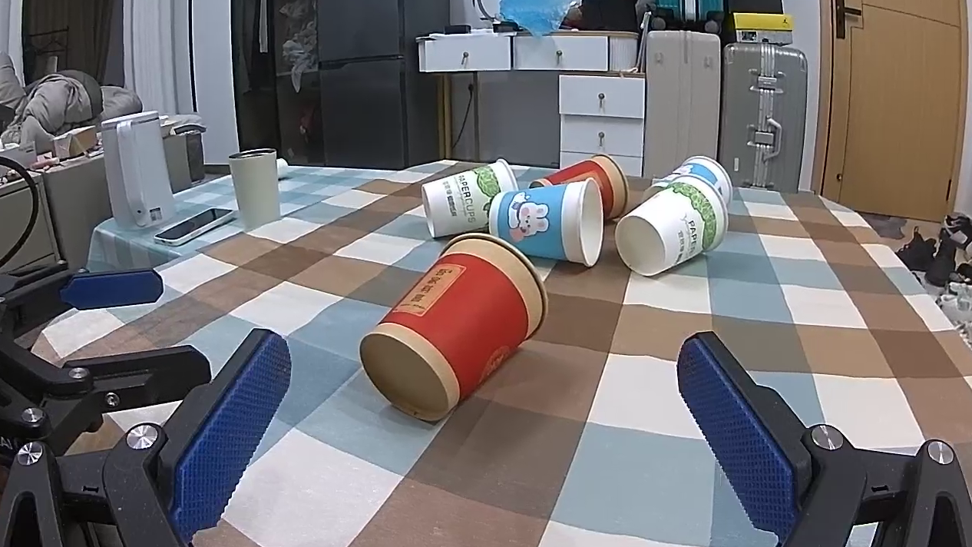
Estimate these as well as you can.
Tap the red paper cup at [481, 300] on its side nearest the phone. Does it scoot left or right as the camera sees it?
right
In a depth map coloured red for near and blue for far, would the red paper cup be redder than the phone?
yes
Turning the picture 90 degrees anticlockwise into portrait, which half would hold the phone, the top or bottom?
bottom
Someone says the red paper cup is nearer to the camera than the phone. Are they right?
yes
